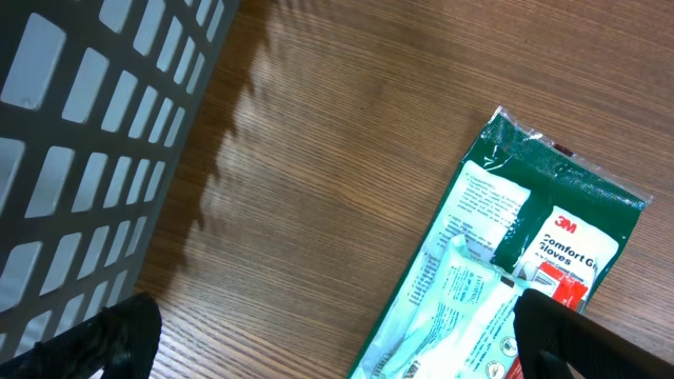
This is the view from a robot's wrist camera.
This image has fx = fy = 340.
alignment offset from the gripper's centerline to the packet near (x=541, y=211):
right by 152 millimetres, down by 53 millimetres
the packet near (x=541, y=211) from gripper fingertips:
220 millimetres
